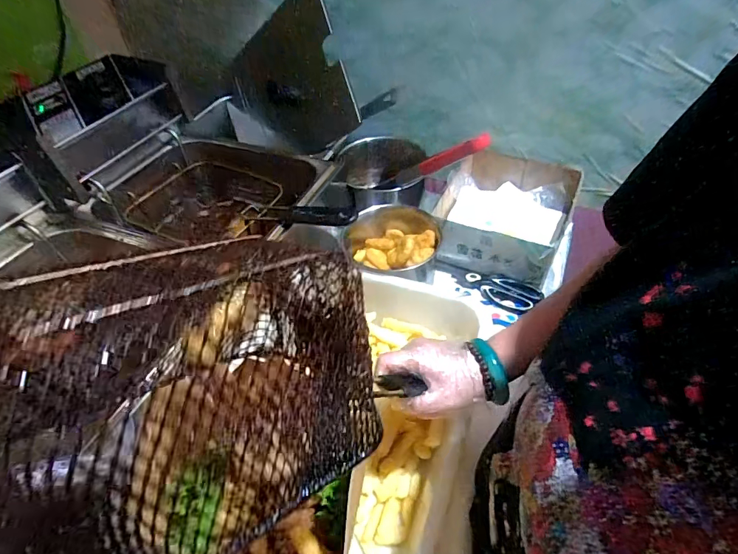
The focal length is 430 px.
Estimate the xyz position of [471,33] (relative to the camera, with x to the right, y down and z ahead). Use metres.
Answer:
(0.173, -0.410, 0.714)

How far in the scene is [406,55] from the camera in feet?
2.501

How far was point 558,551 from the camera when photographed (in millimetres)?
195

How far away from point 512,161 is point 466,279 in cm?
25.3

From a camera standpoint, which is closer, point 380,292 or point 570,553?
point 570,553

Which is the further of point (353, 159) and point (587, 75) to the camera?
point (353, 159)

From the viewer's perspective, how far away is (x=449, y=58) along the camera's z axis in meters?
0.759

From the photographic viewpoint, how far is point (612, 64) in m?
0.619

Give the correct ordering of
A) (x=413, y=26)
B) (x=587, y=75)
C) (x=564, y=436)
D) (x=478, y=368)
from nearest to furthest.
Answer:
(x=564, y=436), (x=478, y=368), (x=587, y=75), (x=413, y=26)

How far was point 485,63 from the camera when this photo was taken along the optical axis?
0.733m

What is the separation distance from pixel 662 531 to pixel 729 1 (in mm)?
647

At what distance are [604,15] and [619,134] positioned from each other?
17.8 cm

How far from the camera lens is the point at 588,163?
28.61 inches

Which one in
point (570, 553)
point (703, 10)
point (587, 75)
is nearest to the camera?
point (570, 553)

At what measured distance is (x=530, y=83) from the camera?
71.0cm

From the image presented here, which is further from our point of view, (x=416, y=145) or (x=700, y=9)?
(x=416, y=145)

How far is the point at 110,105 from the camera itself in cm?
74.8

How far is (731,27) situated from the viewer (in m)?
0.520

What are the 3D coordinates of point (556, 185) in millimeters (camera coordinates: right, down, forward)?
(338, -166, 757)

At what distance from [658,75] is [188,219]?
799mm

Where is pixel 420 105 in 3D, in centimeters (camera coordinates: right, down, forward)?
(9.9, -32.9, 81.8)

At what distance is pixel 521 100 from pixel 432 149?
0.196m

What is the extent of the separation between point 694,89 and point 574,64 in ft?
0.559
